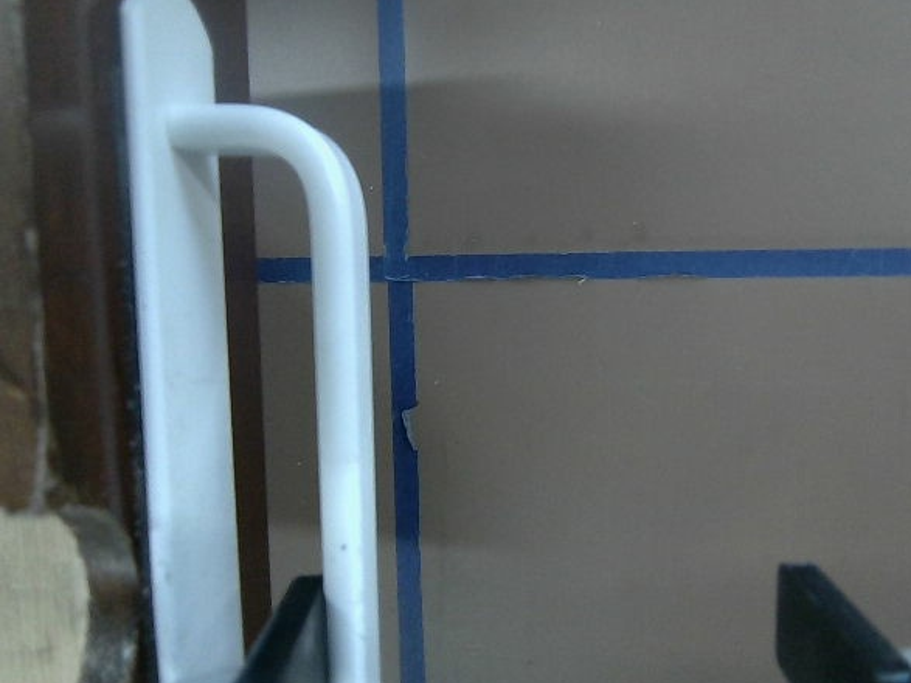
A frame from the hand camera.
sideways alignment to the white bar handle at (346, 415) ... Left 4 cm.
